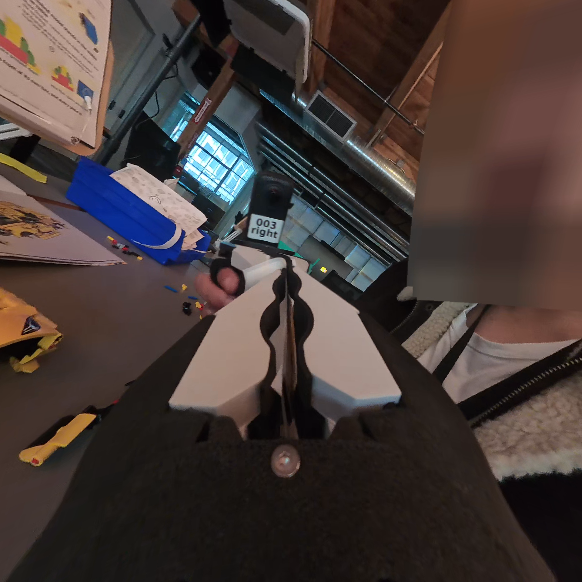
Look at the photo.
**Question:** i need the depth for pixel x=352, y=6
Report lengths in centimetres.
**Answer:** That's 257.1 centimetres.

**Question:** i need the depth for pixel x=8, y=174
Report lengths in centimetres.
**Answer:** That's 47.3 centimetres.

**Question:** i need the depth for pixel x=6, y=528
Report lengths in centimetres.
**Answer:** That's 12.6 centimetres.

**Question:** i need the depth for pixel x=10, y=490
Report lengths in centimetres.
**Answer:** That's 13.7 centimetres.

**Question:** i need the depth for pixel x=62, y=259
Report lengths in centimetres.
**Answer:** That's 33.8 centimetres.

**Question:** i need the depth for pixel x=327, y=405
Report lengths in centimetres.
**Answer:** That's 6.9 centimetres.

